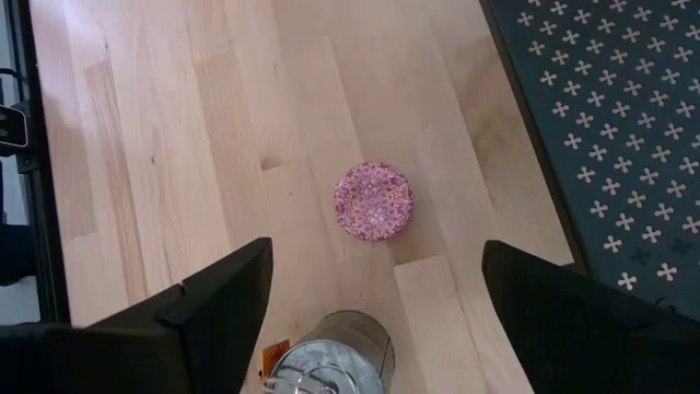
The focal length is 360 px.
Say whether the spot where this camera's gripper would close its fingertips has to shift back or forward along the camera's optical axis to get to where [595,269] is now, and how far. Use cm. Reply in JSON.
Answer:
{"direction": "forward", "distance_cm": 4.4}

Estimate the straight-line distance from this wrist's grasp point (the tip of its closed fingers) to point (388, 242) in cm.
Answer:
19.9

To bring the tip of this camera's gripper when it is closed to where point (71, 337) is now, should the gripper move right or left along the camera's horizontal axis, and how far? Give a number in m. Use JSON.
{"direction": "left", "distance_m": 0.041}

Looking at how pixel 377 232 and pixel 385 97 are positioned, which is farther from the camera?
pixel 385 97

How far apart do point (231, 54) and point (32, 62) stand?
0.808 feet

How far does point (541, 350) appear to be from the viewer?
80 mm

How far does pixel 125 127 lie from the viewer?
0.368 m

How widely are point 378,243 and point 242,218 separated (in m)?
0.130

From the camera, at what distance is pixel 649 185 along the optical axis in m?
0.154

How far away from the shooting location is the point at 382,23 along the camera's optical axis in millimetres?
329

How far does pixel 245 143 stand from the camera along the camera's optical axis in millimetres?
340

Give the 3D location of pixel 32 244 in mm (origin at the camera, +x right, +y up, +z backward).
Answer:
(-332, -52, -369)

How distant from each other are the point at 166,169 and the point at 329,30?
211 mm

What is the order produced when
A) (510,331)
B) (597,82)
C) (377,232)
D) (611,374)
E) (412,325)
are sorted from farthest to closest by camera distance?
(412,325), (377,232), (597,82), (510,331), (611,374)

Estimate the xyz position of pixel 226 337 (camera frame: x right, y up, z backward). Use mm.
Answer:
(-26, -30, -75)

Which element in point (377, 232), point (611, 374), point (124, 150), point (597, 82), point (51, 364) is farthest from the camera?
point (124, 150)

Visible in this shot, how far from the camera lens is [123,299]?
13.62 inches

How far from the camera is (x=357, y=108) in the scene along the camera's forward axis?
324mm

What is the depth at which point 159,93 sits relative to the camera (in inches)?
14.34

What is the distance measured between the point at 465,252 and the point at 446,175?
0.216 feet

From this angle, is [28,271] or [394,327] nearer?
[394,327]

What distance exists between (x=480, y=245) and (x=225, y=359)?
0.255 m

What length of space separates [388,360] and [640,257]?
17.8 cm

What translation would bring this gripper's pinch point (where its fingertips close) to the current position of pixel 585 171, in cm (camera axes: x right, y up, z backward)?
(9.7, 2.9, -5.0)

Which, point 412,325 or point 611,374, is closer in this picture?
point 611,374

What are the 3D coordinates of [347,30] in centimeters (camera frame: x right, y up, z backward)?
(-0.1, 15.6, -33.5)

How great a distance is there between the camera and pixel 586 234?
156 mm
